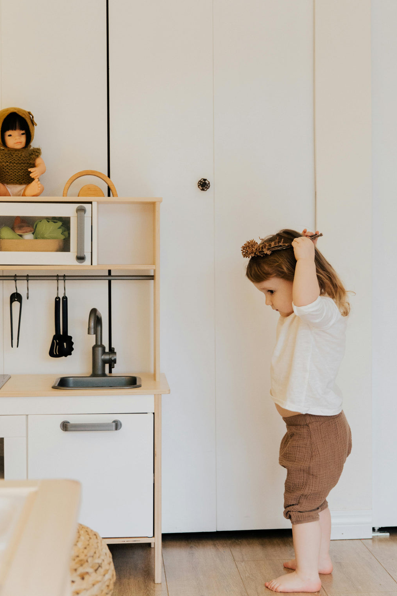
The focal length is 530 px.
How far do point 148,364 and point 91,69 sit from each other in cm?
129

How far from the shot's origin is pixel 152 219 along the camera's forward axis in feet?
7.56

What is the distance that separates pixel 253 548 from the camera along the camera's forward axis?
222cm

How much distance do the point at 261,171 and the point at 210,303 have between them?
0.62m

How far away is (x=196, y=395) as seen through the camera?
232 cm

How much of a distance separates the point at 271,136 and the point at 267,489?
1549mm

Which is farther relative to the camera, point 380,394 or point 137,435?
point 380,394

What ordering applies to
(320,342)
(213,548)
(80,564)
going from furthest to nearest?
1. (213,548)
2. (320,342)
3. (80,564)

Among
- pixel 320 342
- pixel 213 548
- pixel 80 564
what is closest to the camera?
pixel 80 564

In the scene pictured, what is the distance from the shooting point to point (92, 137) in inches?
89.4

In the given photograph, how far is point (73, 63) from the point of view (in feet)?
7.40

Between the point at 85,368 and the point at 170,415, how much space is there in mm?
423

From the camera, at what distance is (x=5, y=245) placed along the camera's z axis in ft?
6.58

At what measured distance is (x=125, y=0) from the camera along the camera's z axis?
2253 mm

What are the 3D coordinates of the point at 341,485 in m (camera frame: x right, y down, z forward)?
(0.62, 0.82, 2.34)

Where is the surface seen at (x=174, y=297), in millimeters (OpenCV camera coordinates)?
(-102, -4, 2316)

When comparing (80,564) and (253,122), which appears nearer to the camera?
(80,564)

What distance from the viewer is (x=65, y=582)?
0.52 meters

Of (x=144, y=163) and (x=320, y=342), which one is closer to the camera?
(x=320, y=342)

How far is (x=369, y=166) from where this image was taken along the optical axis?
2328 mm

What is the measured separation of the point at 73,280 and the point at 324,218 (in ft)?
3.68

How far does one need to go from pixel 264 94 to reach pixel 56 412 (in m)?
1.58

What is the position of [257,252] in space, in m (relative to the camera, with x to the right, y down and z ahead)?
(0.21, -0.16, 1.88)
